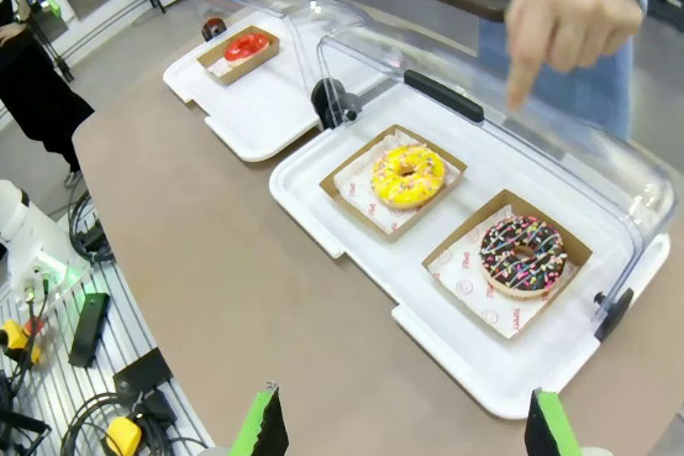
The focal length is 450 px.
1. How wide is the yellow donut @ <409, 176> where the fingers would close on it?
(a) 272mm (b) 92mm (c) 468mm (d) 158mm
b
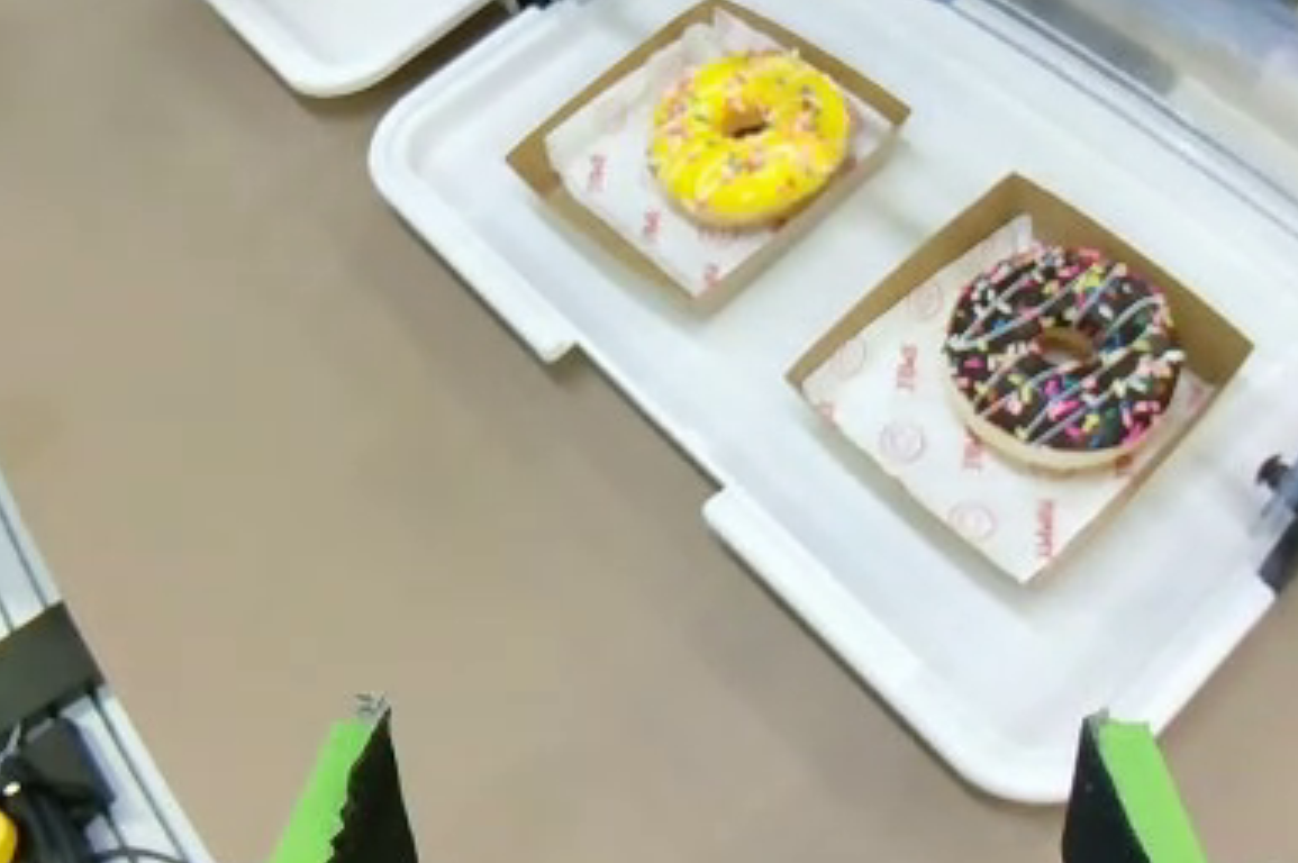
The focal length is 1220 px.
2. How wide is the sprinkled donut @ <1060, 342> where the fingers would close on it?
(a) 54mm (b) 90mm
b
